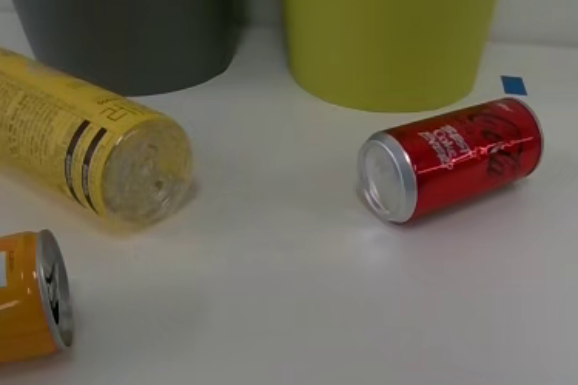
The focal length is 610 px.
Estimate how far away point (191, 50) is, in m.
0.459
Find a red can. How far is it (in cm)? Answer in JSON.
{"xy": [453, 157], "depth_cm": 33.3}
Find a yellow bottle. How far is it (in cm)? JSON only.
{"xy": [90, 148], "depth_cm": 29.5}
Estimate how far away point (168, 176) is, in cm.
33.4
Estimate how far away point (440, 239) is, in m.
0.345
